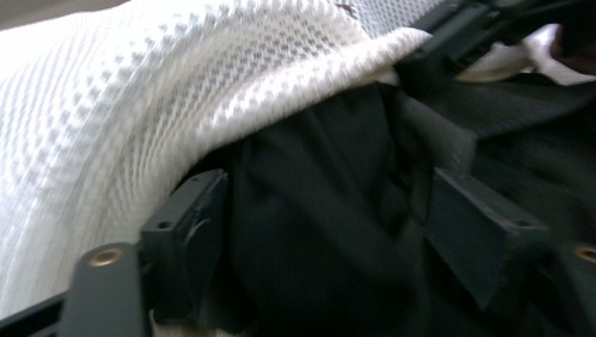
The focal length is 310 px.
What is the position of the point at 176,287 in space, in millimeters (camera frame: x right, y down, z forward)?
(-28, 27, 69)

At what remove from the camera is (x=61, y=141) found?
0.087 metres

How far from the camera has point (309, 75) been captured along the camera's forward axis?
9.7 cm

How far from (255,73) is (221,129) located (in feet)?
0.070

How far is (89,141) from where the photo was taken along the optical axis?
0.287 feet

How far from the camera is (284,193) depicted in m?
0.096

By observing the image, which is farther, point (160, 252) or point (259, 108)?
point (259, 108)

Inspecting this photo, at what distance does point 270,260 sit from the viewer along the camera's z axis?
95 millimetres

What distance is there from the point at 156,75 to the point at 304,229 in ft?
0.212

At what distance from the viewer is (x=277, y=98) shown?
0.094 meters

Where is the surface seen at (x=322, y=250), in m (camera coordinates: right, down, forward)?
(0.008, 0.026, 0.095)

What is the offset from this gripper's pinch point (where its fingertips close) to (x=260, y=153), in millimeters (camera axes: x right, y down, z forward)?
(-22, -12, -13)

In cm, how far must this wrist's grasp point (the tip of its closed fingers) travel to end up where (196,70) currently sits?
6.0

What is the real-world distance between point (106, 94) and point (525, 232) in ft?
0.365

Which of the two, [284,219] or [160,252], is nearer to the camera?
[160,252]

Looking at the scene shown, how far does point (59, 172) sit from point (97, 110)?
2.1 centimetres

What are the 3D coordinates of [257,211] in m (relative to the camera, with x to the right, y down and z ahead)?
(-0.013, 0.014, 0.098)

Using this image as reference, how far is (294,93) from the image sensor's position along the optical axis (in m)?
0.095

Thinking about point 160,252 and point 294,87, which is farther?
point 294,87

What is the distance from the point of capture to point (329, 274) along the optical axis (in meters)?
0.095

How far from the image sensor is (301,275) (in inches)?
3.73

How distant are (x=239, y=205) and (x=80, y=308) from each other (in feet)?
0.171

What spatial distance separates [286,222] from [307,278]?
0.061ft
